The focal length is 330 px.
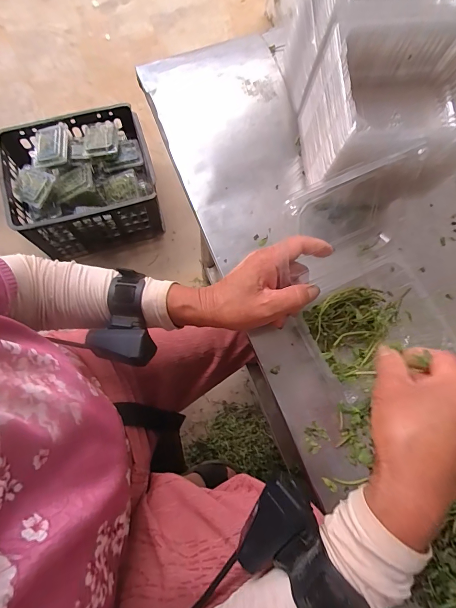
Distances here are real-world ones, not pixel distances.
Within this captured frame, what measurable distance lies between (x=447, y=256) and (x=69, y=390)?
0.439 m

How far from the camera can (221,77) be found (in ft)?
1.406

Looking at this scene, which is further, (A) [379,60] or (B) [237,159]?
(B) [237,159]

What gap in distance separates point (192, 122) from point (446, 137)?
287 millimetres

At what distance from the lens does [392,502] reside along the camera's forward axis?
0.673ft

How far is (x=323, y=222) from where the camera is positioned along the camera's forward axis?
389 mm

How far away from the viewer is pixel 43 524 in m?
0.214

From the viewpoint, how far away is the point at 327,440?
33.9cm

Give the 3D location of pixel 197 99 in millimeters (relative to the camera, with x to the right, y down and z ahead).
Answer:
(-41, -269, 422)

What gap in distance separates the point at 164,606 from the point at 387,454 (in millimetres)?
249

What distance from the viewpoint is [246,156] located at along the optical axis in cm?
40.6

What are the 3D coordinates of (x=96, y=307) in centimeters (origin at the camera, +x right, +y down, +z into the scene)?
(-14.1, 0.3, 33.9)

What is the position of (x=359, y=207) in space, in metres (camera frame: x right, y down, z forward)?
(0.129, -0.096, 0.329)

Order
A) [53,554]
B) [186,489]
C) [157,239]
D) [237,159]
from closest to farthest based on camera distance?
[53,554] → [186,489] → [237,159] → [157,239]

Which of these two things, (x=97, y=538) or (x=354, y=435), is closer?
(x=97, y=538)

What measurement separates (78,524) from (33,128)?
1216 mm

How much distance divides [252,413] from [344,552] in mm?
896

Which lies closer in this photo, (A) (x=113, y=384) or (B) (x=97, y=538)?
(B) (x=97, y=538)

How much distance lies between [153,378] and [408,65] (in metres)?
0.468

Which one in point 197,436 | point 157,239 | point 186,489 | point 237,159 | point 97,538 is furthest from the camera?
point 157,239

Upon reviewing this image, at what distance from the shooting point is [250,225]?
390 millimetres

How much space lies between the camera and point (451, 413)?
8.49 inches

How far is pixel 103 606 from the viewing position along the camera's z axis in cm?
25.7
